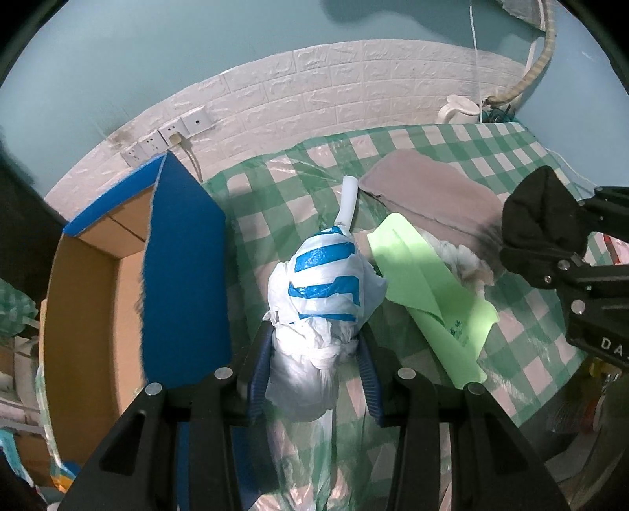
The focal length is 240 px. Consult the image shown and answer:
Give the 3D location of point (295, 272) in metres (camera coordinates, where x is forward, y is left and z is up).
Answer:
(0.101, 0.008, -0.003)

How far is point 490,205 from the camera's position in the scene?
7.71 inches

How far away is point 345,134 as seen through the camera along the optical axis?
0.29 meters

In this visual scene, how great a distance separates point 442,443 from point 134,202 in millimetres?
376

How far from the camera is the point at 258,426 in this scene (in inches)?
6.67

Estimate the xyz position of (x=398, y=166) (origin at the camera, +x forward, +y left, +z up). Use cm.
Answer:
(26.7, -10.5, 12.2)

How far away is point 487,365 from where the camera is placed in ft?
0.56

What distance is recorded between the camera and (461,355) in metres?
0.17

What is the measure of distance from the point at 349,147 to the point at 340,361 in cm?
28.0

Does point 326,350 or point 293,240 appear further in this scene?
point 293,240

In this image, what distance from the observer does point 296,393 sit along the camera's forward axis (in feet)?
0.30

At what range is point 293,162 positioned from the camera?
287mm

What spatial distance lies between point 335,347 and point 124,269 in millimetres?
339

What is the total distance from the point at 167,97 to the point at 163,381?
0.73 metres

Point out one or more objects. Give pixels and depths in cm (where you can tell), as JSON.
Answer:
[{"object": "sock", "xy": [544, 212]}, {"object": "light green sheet", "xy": [432, 291], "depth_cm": 19.3}]

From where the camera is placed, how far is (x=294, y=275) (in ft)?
0.33

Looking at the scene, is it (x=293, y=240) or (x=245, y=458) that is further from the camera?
(x=293, y=240)

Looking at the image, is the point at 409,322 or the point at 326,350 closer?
the point at 326,350
